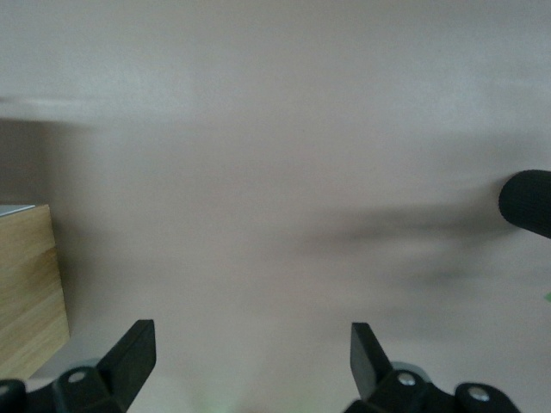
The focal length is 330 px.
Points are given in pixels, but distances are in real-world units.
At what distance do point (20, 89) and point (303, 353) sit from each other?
655mm

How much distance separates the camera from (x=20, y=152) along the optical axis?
548 mm

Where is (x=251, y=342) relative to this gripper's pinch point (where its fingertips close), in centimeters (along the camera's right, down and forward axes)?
(-3.7, 19.0, 45.0)

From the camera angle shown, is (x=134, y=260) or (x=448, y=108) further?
(x=134, y=260)

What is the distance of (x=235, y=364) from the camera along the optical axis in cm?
62.4

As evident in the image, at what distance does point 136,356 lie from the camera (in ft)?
0.428

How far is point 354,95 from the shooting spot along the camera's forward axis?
1.707 feet

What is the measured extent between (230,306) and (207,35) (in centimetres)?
45.2

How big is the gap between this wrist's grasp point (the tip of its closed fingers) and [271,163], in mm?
403

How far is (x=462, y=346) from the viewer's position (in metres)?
0.607

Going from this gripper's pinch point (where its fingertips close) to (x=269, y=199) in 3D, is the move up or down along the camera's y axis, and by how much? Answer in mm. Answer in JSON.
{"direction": "up", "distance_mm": 74}

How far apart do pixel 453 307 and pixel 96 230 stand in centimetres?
64.3

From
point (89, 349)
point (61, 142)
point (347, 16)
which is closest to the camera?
point (347, 16)

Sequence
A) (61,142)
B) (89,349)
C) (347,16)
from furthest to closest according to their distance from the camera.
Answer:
1. (89,349)
2. (61,142)
3. (347,16)

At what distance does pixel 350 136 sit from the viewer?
1.750 ft

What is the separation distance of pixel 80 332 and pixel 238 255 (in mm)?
338

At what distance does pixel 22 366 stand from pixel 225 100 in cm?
51.4

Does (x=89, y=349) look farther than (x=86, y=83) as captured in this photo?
Yes

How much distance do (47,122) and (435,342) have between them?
30.34 inches

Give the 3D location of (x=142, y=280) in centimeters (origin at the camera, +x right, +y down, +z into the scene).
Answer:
(-24.1, 12.9, 59.2)

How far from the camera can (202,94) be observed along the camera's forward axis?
1.718ft

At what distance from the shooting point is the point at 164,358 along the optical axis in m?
0.624

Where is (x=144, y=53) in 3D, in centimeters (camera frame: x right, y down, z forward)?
(-20.7, -23.9, 51.2)

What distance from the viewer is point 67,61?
0.516 metres

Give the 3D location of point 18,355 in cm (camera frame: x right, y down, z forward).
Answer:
(-39.0, 22.3, 49.7)

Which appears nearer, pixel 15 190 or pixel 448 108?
pixel 448 108

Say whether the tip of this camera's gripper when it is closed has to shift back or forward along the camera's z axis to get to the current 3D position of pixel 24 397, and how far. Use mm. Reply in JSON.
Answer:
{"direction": "back", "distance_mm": 61}
